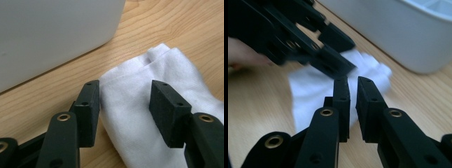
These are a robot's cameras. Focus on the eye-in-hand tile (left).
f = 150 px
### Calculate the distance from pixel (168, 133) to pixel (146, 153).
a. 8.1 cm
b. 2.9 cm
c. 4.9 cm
c.

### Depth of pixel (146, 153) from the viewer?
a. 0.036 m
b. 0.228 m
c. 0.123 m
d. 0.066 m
c.

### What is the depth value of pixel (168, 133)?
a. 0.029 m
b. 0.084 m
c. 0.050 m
b.

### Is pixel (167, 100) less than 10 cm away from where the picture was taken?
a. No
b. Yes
b.

